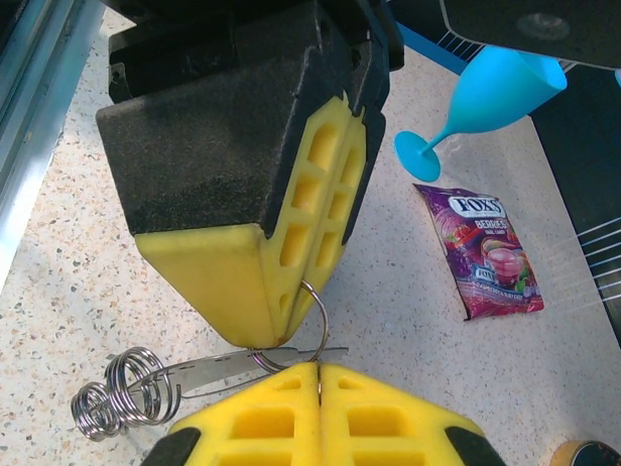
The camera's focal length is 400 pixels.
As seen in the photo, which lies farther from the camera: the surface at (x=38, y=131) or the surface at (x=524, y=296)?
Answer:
The surface at (x=524, y=296).
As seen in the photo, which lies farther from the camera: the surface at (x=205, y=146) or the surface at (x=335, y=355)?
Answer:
The surface at (x=335, y=355).
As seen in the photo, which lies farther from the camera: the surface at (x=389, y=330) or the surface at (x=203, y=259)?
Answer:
The surface at (x=389, y=330).
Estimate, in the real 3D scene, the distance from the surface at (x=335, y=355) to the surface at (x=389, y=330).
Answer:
2.6 inches.
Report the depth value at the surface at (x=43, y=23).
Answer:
12.3 inches.
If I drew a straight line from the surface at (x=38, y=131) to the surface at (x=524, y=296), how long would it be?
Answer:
19.0 inches.
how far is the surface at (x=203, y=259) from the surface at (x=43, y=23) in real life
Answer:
13.6 inches.
